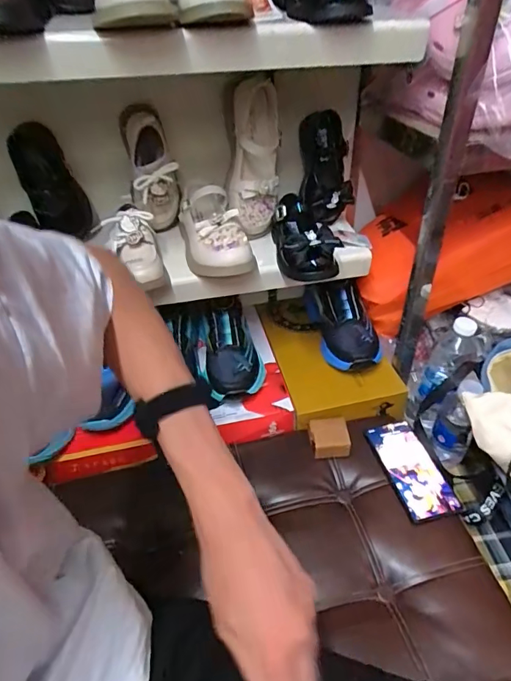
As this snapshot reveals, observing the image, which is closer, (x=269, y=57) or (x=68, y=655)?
(x=68, y=655)

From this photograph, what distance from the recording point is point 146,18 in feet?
1.384

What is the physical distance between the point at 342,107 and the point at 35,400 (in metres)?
0.674

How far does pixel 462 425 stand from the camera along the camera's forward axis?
2.210 feet

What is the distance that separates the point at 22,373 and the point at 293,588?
0.795 feet

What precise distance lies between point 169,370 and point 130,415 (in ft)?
1.231

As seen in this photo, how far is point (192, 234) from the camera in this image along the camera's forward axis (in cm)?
66.7

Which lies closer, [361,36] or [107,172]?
[361,36]

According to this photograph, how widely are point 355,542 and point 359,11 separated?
25.44 inches

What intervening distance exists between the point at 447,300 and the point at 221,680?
2.155 feet

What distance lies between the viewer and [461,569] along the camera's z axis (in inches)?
21.63

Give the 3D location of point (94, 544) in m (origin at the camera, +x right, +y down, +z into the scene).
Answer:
(-0.156, 0.197, 0.426)

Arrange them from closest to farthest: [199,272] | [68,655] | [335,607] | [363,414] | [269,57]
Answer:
1. [68,655]
2. [269,57]
3. [335,607]
4. [199,272]
5. [363,414]

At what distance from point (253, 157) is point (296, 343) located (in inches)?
14.55

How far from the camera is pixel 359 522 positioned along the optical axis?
61.8 centimetres

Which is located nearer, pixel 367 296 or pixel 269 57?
pixel 269 57

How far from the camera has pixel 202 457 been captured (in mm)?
352

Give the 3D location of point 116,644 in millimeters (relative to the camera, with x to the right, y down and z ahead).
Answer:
(-116, 253, 367)

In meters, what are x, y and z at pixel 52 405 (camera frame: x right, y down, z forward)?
(-0.125, 0.040, 0.271)

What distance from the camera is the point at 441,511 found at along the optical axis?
1.942 feet

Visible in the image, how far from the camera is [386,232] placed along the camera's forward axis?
0.826 m

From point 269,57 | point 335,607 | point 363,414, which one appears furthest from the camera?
point 363,414

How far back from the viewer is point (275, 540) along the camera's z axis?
338mm
